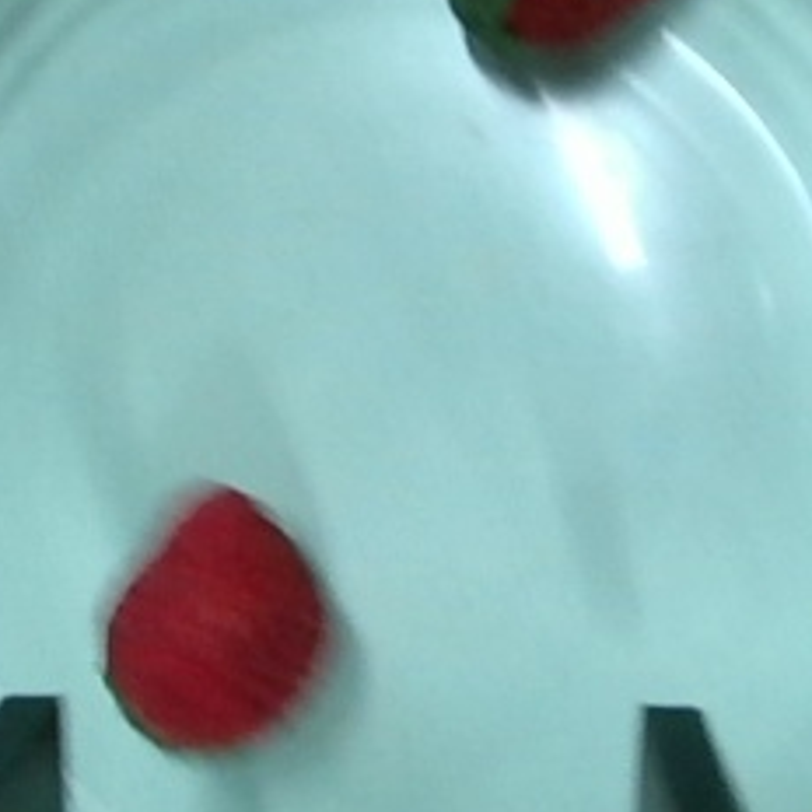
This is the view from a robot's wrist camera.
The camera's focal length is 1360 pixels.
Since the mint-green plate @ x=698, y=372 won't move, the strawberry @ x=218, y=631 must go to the right in the image to meet it.
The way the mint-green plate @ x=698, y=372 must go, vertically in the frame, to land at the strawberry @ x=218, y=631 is down.
